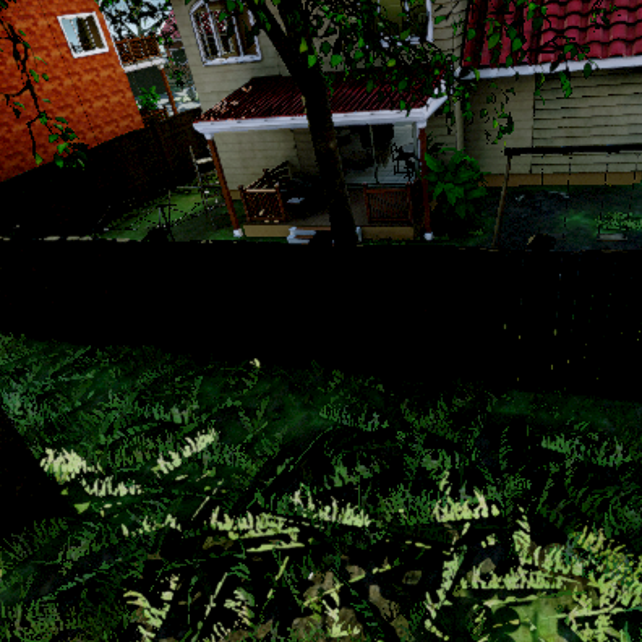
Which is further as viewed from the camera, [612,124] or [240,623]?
[612,124]

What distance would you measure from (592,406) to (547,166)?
32.9 ft

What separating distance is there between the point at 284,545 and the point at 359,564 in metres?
0.95

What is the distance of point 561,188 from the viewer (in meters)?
14.7

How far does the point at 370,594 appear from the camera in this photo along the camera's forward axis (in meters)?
5.47

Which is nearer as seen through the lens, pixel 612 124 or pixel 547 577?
pixel 547 577

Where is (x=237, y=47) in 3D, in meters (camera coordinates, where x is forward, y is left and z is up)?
(18.69, 2.66, 9.11)

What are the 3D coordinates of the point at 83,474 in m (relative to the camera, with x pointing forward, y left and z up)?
(8.20, 3.53, -2.35)

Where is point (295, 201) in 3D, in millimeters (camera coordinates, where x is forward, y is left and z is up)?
(14654, 590, 3197)

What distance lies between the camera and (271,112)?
1327cm

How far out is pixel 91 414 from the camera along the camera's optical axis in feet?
30.7

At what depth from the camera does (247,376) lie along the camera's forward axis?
9.51 meters

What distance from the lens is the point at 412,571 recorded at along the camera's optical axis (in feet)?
18.3

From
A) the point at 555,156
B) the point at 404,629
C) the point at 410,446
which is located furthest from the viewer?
the point at 555,156

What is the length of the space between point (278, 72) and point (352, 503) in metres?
13.2

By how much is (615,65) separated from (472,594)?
1311 centimetres

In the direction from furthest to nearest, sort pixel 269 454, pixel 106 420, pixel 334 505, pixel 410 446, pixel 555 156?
pixel 555 156, pixel 106 420, pixel 269 454, pixel 410 446, pixel 334 505

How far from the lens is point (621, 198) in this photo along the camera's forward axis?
13.4 meters

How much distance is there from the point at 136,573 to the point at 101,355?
559cm

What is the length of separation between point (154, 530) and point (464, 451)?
4.25m

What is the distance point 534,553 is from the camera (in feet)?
17.6

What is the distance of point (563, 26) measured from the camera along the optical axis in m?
13.2

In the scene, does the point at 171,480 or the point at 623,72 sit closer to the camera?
the point at 171,480
